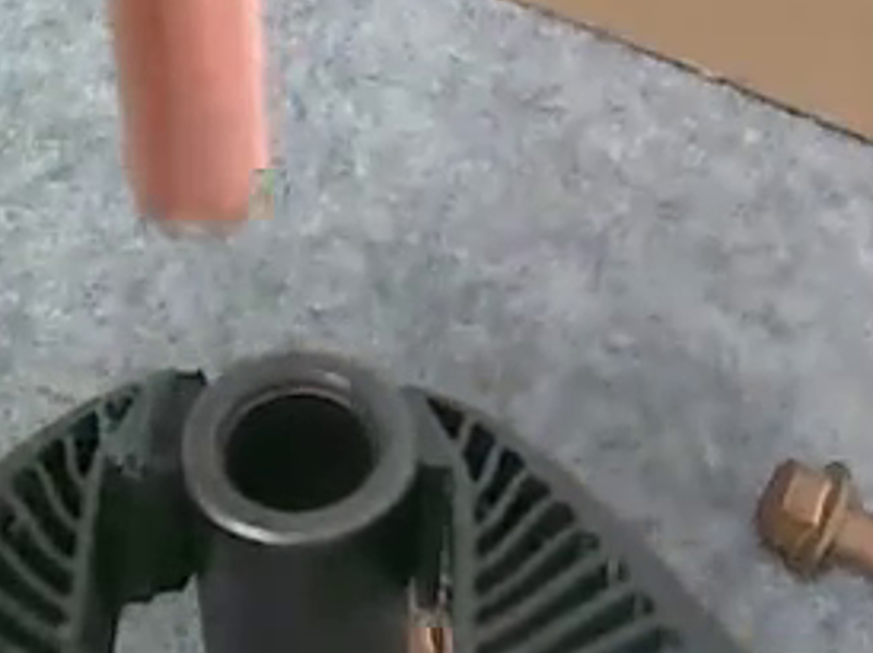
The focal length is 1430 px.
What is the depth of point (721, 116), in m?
0.307
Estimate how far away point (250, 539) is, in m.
0.104
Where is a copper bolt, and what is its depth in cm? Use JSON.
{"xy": [814, 520], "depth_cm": 24.2}
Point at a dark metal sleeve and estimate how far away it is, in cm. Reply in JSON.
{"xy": [297, 447], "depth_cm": 11.4}
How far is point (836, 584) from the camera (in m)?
0.250
